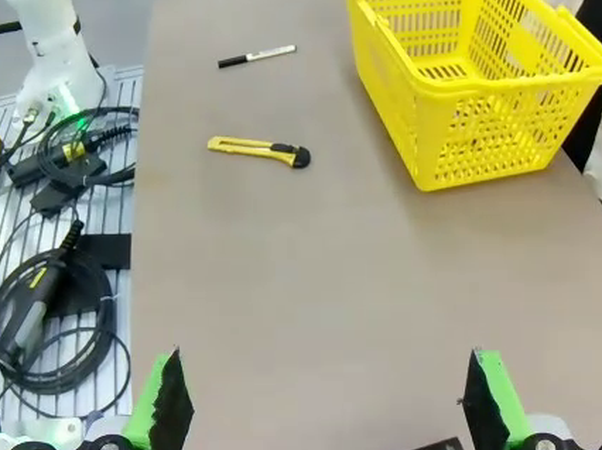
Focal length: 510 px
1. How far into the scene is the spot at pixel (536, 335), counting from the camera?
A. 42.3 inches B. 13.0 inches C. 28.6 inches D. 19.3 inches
D.
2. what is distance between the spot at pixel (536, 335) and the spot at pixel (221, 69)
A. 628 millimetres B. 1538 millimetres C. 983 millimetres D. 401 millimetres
A.
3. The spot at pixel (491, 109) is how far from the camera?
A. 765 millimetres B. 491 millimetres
B.
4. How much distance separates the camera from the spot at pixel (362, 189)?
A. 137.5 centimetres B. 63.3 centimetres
B.
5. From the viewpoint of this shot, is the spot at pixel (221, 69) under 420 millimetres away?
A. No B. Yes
A.
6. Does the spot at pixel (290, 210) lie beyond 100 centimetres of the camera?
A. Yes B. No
B.
